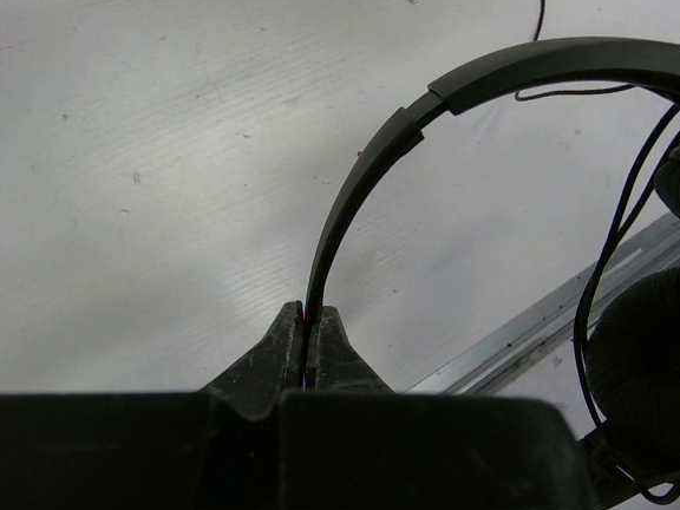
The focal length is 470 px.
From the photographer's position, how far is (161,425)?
0.03 metres

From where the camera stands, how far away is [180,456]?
0.114 ft

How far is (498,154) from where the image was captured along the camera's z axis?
0.35 meters

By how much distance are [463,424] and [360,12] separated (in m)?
0.31

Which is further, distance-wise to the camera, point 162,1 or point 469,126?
point 469,126

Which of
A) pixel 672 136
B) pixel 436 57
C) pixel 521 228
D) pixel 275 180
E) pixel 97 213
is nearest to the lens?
pixel 97 213

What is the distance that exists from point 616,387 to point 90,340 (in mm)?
248

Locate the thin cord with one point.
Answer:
[618, 227]

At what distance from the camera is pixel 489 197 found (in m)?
0.34

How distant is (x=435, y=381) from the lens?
0.34 m

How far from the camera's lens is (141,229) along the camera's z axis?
0.834ft

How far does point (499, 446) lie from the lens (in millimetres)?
32

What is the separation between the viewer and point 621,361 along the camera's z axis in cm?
16.3

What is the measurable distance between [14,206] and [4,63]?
71 millimetres

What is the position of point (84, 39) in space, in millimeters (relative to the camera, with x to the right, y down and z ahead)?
(-134, -113, 239)

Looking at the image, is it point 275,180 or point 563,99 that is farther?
point 563,99

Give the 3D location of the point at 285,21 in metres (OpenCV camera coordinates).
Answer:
(-0.033, -0.140, 0.280)

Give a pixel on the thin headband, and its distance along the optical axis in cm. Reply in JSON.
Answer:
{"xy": [433, 95], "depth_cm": 10.5}

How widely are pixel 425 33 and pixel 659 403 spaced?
26.3cm
